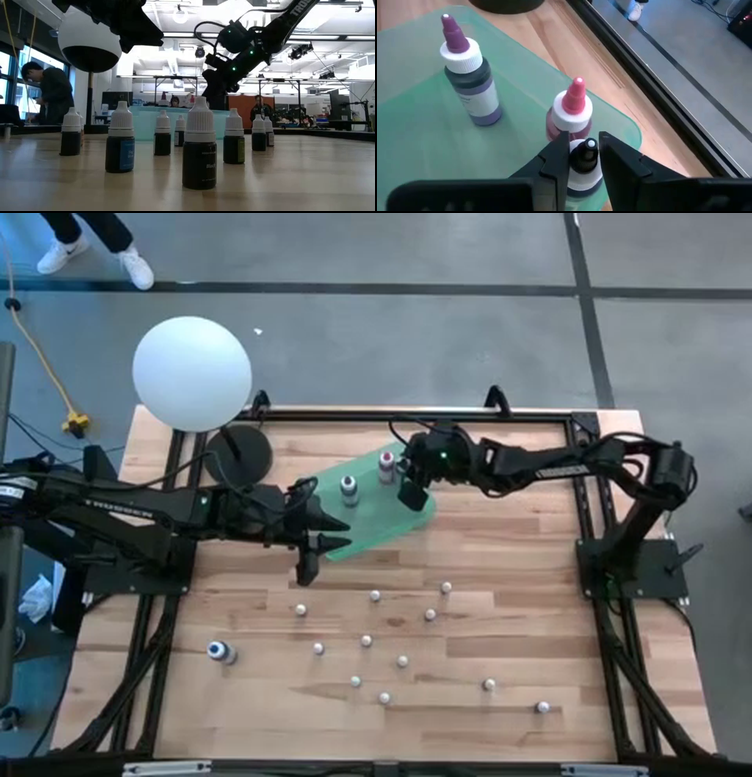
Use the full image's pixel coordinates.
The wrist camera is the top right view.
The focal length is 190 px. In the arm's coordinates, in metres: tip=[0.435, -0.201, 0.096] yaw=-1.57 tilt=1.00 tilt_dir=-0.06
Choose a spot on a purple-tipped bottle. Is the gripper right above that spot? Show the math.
Purple-tipped bottle: at (468, 76)
Spot straight below the gripper: (585, 139)
Gap right in the picture ≈ -0.088 m
Gap up in the picture ≈ 0.058 m
Picture right, in the arm's axes = (cos(yaw), sin(yaw)) = (cos(-1.57), sin(-1.57)) = (0.001, -1.000)
Picture up, in the arm's axes = (-sin(yaw), cos(yaw)) = (1.000, 0.001)
Move = gap right × picture right + gap up × picture up = -0.088 × (0.001, -1.000) + 0.058 × (1.000, 0.001) = (0.058, 0.088) m
Target = tip + move = (0.435, -0.201) + (0.058, 0.088) = (0.493, -0.113) m
Length of the move = √(0.058² + 0.088²) = 0.105 m
Lined up (within 0.02 m)? 0.105 ≥ 0.02, so no
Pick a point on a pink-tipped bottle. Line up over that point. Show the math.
Pink-tipped bottle: at (570, 111)
Spot straight below the gripper: (585, 139)
Gap right in the picture ≈ -0.009 m
Gap up in the picture ≈ 0.018 m
Picture right, in the arm's axes = (cos(yaw), sin(yaw)) = (cos(-1.57), sin(-1.57)) = (0.001, -1.000)
Picture up, in the arm's axes = (-sin(yaw), cos(yaw)) = (1.000, 0.001)
Move = gap right × picture right + gap up × picture up = -0.009 × (0.001, -1.000) + 0.018 × (1.000, 0.001) = (0.018, 0.009) m
Target = tip + move = (0.435, -0.201) + (0.018, 0.009) = (0.453, -0.192) m
Length of the move = √(0.018² + 0.009²) = 0.02012 m
Lined up to begin with (within 0.02 m)? 0.02012 ≥ 0.02, so no
